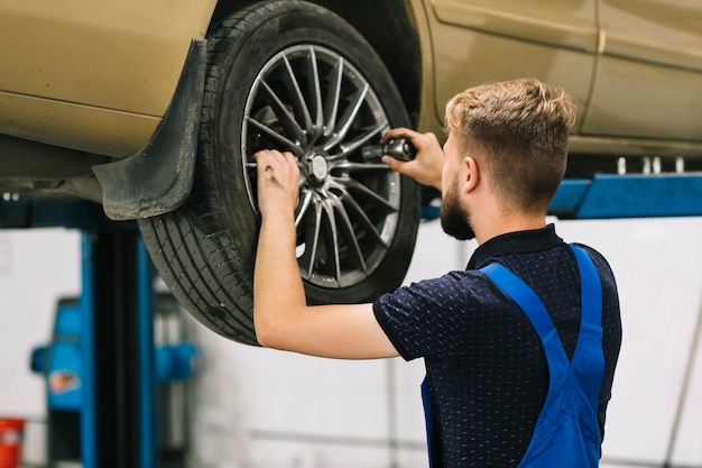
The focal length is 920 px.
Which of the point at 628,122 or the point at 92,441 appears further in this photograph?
the point at 92,441

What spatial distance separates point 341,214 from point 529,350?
2.03 feet

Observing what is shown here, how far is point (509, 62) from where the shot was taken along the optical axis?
93.5 inches

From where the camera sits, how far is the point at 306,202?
72.7 inches

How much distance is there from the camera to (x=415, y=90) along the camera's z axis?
89.4 inches

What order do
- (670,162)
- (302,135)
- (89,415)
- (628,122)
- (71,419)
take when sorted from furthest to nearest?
1. (71,419)
2. (89,415)
3. (670,162)
4. (628,122)
5. (302,135)

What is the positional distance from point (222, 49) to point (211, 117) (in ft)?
0.45

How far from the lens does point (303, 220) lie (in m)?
1.91

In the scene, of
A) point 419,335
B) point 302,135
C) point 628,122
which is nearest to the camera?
point 419,335

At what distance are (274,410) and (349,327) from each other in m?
5.09

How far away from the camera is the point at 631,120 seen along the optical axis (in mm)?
2762

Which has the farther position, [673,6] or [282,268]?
[673,6]

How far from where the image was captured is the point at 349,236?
1.96 meters

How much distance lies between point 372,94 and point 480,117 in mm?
546

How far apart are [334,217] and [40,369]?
405 centimetres

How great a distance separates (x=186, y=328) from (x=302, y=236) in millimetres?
4725

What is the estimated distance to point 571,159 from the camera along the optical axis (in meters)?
3.06

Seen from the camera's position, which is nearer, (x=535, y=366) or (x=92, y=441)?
(x=535, y=366)

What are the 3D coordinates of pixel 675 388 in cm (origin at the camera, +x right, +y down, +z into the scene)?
(184, 88, 524)

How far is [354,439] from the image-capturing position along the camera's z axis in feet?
20.3

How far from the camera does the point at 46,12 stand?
55.9 inches

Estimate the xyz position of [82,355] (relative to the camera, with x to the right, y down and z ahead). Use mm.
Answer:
(-1243, 560, 4277)

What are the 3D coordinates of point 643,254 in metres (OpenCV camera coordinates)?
(1.65, 0.11, 5.22)
